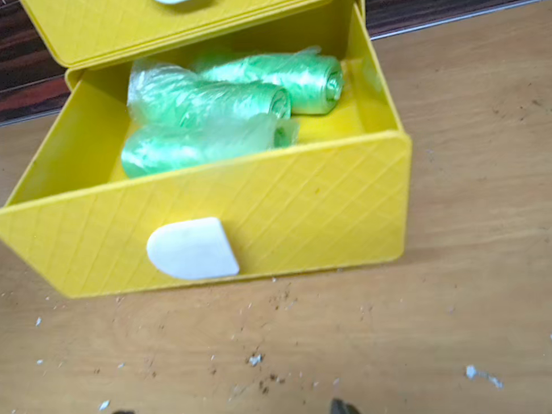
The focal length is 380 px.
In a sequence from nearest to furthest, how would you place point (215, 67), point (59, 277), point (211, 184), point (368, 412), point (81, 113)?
point (211, 184)
point (59, 277)
point (368, 412)
point (81, 113)
point (215, 67)

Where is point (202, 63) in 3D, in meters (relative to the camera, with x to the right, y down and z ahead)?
(-0.053, -0.094, 0.266)

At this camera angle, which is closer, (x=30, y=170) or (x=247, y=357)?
(x=30, y=170)

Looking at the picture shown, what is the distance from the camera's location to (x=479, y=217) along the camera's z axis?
0.942 ft

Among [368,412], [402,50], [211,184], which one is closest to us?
[211,184]

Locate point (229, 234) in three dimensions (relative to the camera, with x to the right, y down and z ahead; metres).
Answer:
(-0.021, 0.012, 0.171)

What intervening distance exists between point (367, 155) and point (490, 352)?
0.145m

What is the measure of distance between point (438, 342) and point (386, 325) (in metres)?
0.028

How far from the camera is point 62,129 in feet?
0.730

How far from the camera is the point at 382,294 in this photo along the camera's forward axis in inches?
10.18

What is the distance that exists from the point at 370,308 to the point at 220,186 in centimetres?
14.5

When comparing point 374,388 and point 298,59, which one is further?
point 298,59

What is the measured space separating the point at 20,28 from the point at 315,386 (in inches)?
24.98

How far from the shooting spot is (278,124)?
0.719 ft

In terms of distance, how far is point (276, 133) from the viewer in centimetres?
21.3

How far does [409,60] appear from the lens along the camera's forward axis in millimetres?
448

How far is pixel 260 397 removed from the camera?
0.739 ft

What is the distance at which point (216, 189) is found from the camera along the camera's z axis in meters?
0.154

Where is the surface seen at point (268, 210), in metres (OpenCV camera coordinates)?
(-0.004, 0.001, 0.163)

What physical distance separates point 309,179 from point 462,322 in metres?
0.146

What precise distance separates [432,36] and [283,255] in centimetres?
39.6

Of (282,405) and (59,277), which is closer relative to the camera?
(59,277)

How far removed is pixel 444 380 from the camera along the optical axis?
0.217 m
